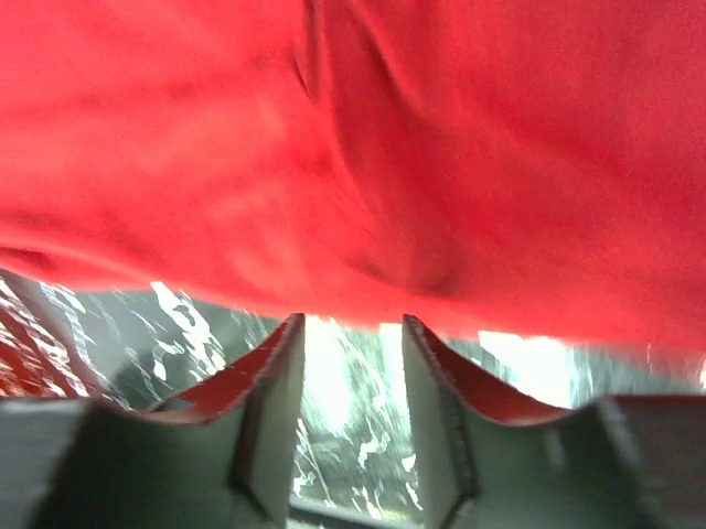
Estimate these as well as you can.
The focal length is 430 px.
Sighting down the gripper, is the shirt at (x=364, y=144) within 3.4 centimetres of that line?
no
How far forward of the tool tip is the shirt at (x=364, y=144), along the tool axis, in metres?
0.039 metres
